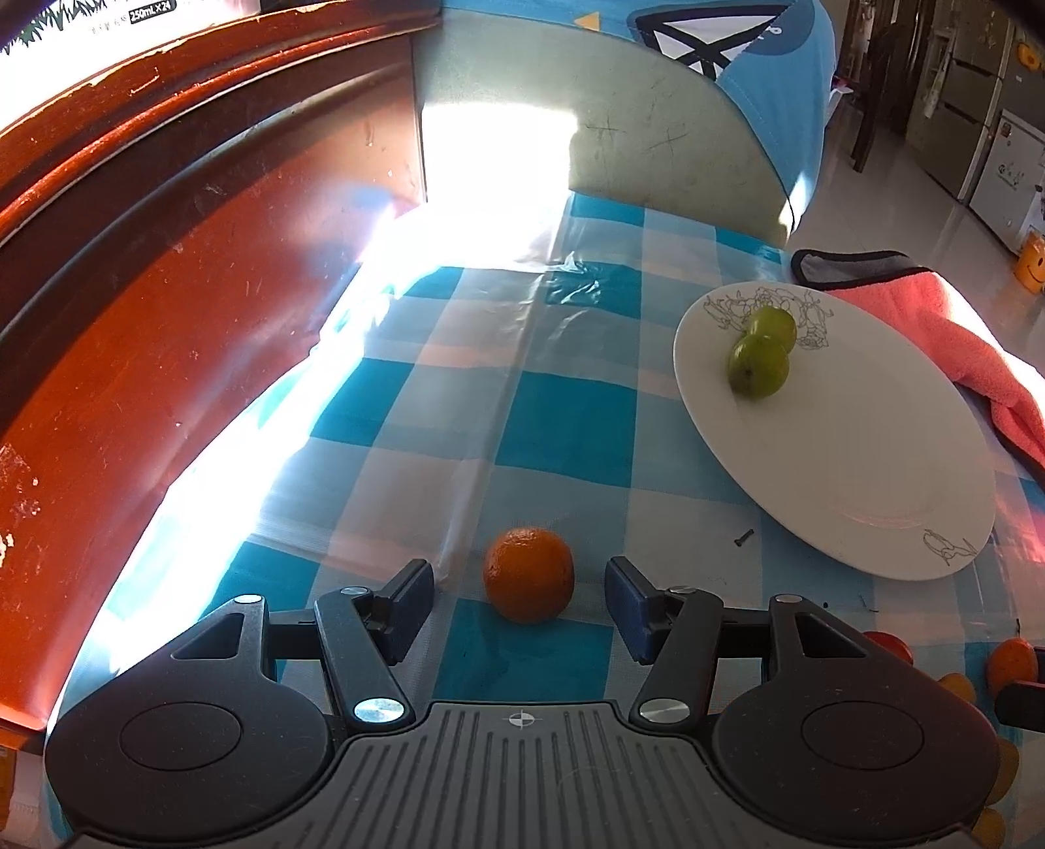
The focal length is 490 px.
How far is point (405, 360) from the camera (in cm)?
24.0
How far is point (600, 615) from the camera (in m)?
0.16
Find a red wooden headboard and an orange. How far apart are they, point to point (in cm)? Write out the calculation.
Red wooden headboard: pixel (163, 294), depth ≈ 14.4 cm
Orange: pixel (530, 573), depth ≈ 14.4 cm
Difference in the image plane ≈ 17.2 cm
Depth difference = 14.4 - 14.4 = 0.0 cm
Distance = √(difference in the image plane² + depth difference²) = √(17.2² + 0.0²) = 17.2 cm
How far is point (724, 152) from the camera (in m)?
0.29
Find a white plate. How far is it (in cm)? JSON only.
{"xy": [869, 458], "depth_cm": 20.0}
